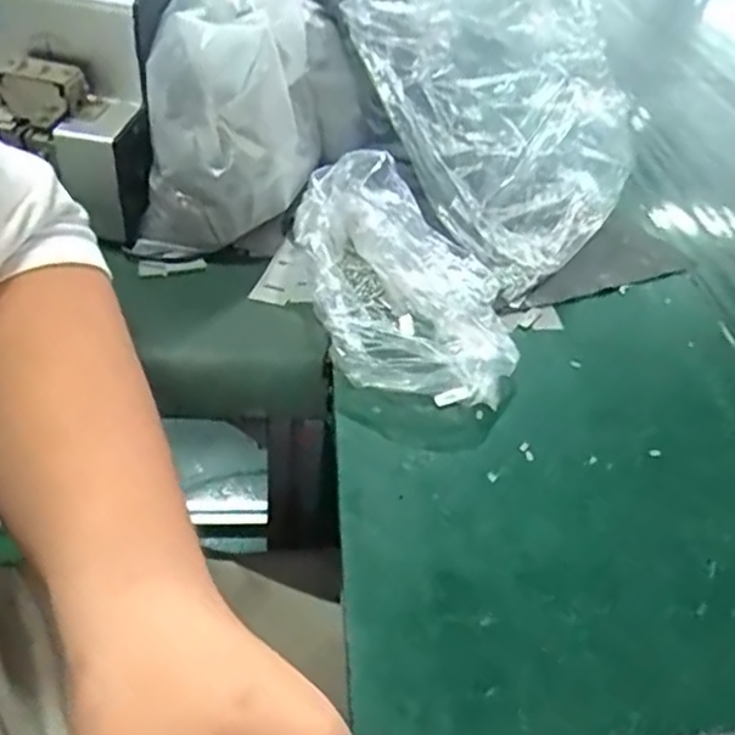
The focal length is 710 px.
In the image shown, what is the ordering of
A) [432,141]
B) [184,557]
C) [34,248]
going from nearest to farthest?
[184,557] < [34,248] < [432,141]

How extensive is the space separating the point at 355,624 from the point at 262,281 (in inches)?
9.44

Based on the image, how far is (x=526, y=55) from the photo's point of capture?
0.627m

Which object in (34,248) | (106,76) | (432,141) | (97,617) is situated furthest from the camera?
(432,141)

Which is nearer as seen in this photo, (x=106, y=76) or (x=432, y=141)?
(x=106, y=76)

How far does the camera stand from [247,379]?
0.434 metres

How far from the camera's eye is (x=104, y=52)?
468 millimetres

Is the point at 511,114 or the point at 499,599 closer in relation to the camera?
the point at 499,599

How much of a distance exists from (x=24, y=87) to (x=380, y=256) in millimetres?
249

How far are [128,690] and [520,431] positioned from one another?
10.48 inches

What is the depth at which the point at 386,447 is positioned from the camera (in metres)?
0.401

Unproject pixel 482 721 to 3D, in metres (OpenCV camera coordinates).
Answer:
(0.048, 0.149, 0.300)

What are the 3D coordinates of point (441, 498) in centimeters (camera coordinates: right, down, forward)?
(3.9, 6.9, 37.7)

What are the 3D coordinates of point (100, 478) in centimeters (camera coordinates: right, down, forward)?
(-10.5, 4.4, 27.9)

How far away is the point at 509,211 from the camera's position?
58.1cm

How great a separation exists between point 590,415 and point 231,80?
0.319 m

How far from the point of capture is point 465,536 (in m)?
0.363

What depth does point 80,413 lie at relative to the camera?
0.966ft

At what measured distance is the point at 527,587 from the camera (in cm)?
34.7

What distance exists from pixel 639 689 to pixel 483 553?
9.0cm

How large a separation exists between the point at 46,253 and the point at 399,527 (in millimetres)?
218

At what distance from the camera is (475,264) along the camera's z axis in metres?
0.494

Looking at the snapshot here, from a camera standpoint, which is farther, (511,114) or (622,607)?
(511,114)
